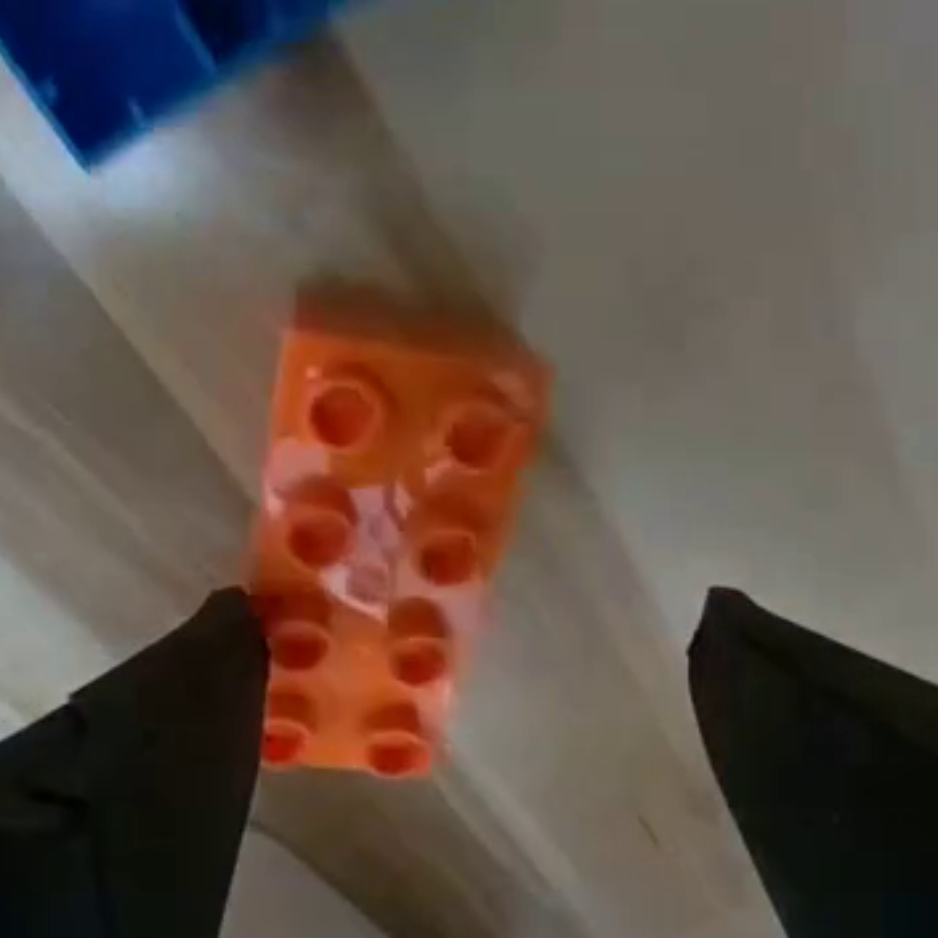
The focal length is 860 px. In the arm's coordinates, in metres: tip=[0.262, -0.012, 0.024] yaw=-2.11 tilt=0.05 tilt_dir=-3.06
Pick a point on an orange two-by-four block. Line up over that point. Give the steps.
Orange two-by-four block: pixel (375, 543)
Spot straight below the gripper: (473, 624)
Offset right in the image ≈ -0.012 m
Offset up in the image ≈ 0.012 m
Image right, in the arm's axes = (cos(yaw), sin(yaw)) = (cos(-2.11), sin(-2.11)) = (-0.513, -0.858)
Image up, in the arm's axes = (-sin(yaw), cos(yaw)) = (0.858, -0.513)
Move = offset right × image right + offset up × image up = -0.012 × (-0.513, -0.858) + 0.012 × (0.858, -0.513) = (0.016, 0.004) m
Goal = tip + move = (0.262, -0.012) + (0.016, 0.004) = (0.278, -0.008) m
Distance to move = √(0.016² + 0.004²) = 0.016 m
Lined up before moving (within 0.02 m)? 0.016 < 0.02, so yes
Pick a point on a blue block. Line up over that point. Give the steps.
Blue block: pixel (136, 62)
Spot straight below the gripper: (473, 624)
Offset right in the image ≈ -0.033 m
Offset up in the image ≈ 0.065 m
Image right, in the arm's axes = (cos(yaw), sin(yaw)) = (cos(-2.11), sin(-2.11)) = (-0.513, -0.858)
Image up, in the arm's axes = (-sin(yaw), cos(yaw)) = (0.858, -0.513)
Move = offset right × image right + offset up × image up = -0.033 × (-0.513, -0.858) + 0.065 × (0.858, -0.513) = (0.073, -0.005) m
Goal = tip + move = (0.262, -0.012) + (0.073, -0.005) = (0.335, -0.017) m
Distance to move = √(0.073² + (-0.005)²) = 0.073 m
Lined up before moving (within 0.02 m)? 0.073 ≥ 0.02, so no
